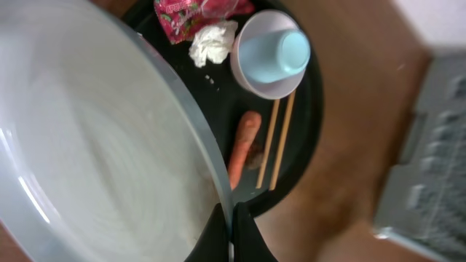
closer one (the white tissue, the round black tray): the white tissue
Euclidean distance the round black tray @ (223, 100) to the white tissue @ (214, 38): 4 inches
